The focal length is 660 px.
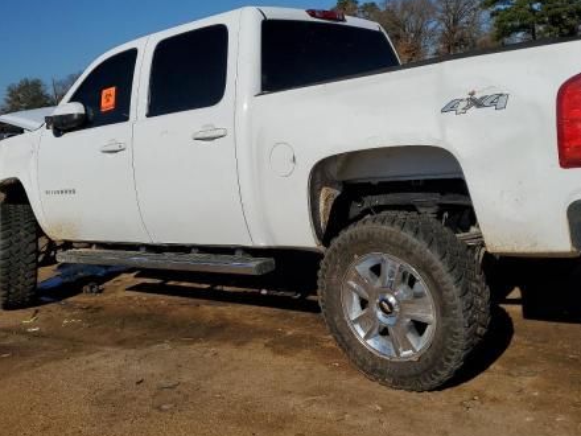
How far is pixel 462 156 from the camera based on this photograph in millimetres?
2995

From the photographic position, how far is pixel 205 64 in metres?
4.27

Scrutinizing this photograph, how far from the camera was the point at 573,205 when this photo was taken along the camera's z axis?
276 cm

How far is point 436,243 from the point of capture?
10.5ft

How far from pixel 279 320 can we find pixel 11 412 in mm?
1920

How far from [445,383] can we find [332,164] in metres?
1.31

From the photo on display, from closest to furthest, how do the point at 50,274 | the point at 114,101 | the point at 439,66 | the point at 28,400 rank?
the point at 439,66, the point at 28,400, the point at 114,101, the point at 50,274

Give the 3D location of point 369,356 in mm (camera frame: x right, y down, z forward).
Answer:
(421, 737, 3519)

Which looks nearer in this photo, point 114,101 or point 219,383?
point 219,383

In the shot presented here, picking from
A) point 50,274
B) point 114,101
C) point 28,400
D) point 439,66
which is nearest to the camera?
point 439,66

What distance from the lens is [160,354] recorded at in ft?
14.5

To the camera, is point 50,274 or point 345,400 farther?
point 50,274

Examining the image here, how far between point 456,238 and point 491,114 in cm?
70

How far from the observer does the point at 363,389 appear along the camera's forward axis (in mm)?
3568

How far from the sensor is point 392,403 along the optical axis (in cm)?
336

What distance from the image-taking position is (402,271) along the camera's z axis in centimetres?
336

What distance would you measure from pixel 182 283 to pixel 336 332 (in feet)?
9.92

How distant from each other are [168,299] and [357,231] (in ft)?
9.39

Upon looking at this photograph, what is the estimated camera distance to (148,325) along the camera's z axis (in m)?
5.13

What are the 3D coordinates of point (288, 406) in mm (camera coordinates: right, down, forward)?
(-9, 980, 3456)

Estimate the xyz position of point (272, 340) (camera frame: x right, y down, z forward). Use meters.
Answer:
(-0.12, 0.83, 4.50)

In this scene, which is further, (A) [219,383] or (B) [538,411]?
(A) [219,383]

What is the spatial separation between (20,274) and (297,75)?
124 inches
